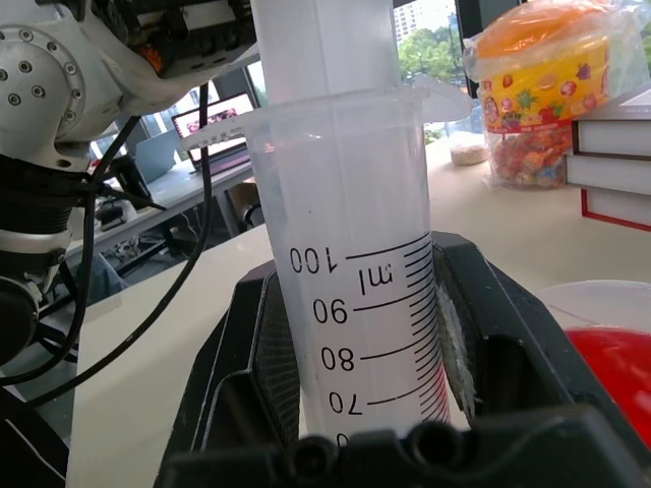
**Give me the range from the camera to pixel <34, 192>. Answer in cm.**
About 22.8 cm.

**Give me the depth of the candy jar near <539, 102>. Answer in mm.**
About 432 mm.

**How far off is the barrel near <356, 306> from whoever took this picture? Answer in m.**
About 0.073 m.

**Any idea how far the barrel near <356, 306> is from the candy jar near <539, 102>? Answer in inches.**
About 18.0 in.

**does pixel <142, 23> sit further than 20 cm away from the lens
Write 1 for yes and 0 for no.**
0

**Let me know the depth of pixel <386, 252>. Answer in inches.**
About 2.8 in.

